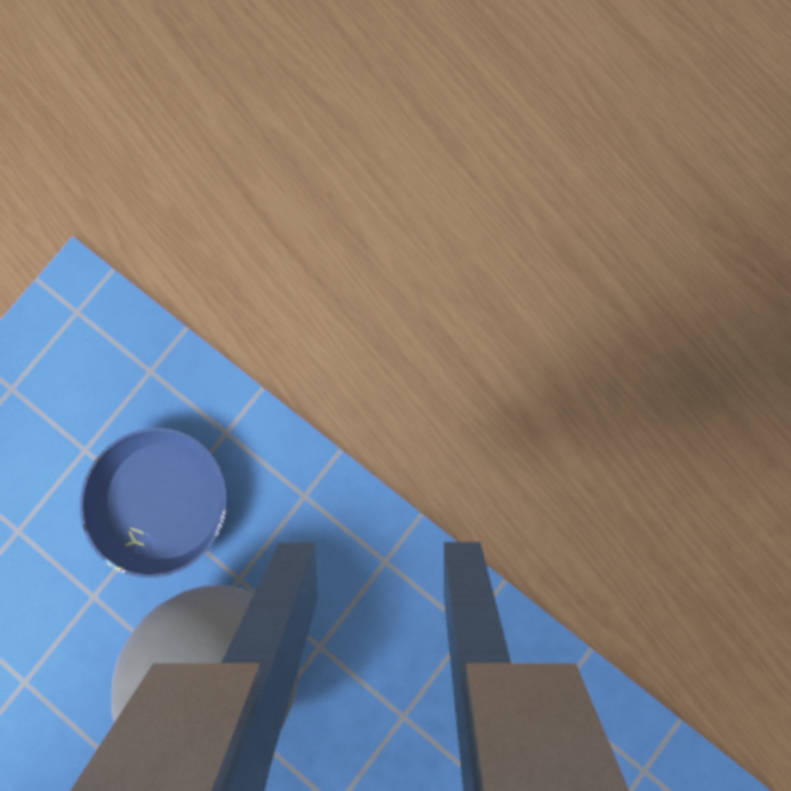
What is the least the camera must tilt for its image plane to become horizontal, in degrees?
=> 7 degrees
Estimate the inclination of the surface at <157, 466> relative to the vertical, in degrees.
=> 90 degrees
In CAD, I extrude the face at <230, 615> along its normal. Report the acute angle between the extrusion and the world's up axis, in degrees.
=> 63 degrees
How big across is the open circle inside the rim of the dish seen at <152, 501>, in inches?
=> 2.4 inches
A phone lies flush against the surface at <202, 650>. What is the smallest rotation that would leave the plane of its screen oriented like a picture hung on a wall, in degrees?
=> 53 degrees
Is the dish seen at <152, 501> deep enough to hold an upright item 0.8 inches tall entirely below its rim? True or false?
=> false
